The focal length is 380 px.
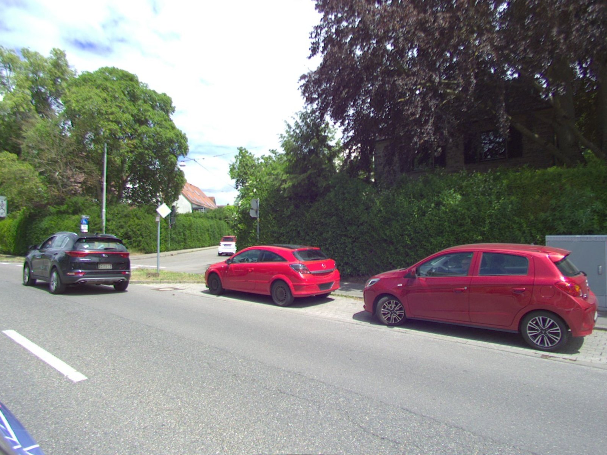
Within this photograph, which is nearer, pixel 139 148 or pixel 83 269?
pixel 83 269

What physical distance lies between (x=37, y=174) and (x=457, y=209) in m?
31.0

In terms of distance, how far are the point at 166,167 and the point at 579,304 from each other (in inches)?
1364

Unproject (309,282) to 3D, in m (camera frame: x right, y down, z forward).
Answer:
(0.14, 1.20, 8.56)

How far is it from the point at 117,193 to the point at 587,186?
113ft

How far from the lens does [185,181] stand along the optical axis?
122ft

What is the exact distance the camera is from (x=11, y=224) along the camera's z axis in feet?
115

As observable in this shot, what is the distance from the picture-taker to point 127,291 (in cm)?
1033

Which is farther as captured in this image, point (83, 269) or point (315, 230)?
point (315, 230)

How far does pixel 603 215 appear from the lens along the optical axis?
27.2ft

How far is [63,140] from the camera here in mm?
31705

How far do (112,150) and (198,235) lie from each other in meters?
15.1

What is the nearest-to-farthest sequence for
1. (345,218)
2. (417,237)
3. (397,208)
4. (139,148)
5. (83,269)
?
(83,269) < (417,237) < (397,208) < (345,218) < (139,148)

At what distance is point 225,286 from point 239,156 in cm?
933

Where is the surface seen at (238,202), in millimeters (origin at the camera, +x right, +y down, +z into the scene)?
(-2903, -1086, 16986)

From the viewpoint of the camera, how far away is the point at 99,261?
9.03 metres

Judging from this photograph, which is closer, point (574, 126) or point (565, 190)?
point (565, 190)

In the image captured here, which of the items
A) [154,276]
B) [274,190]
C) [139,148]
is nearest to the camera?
[154,276]

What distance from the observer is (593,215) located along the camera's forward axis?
26.6 feet

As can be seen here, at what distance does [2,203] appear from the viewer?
2840 cm

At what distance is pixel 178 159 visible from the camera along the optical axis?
1319 inches

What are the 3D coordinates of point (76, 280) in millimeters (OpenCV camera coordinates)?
(-5391, 1230, 8929)

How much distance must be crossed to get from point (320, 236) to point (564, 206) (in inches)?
285
